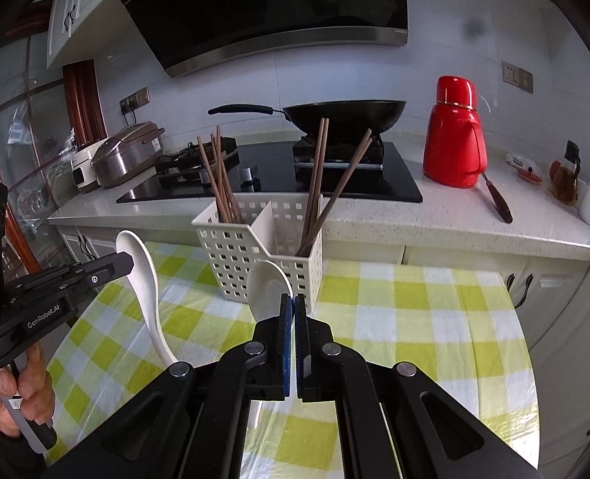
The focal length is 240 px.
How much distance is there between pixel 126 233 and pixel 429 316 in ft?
1.220

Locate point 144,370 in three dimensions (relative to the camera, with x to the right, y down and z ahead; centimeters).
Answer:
(-21.6, 18.6, 25.1)

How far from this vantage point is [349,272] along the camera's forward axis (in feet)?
1.272

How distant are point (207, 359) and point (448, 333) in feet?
1.090

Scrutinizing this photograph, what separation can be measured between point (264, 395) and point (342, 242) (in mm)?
339

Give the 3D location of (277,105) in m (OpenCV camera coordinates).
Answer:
(-0.067, -0.516, 0.808)

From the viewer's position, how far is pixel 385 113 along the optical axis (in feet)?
1.365

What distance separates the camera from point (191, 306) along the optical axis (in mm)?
353

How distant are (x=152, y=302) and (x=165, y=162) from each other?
2.010 feet

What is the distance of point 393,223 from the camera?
322 mm

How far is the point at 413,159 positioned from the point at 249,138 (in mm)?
630

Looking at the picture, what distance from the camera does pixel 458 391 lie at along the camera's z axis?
7.48 inches

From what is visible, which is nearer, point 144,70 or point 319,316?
point 319,316

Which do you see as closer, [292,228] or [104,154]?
[292,228]

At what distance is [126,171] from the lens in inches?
29.56

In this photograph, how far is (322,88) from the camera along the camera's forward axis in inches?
28.82

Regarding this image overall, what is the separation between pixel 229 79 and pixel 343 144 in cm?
63.4

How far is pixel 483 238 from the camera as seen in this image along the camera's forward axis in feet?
0.940

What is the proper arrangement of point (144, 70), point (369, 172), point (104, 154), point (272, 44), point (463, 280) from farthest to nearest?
point (144, 70) → point (104, 154) → point (272, 44) → point (369, 172) → point (463, 280)

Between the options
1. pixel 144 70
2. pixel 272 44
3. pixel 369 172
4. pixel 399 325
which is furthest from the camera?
pixel 144 70

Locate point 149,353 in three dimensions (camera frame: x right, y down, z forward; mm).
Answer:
(-217, 170, 276)

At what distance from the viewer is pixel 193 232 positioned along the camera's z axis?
470 mm

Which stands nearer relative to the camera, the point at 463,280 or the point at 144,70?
the point at 463,280
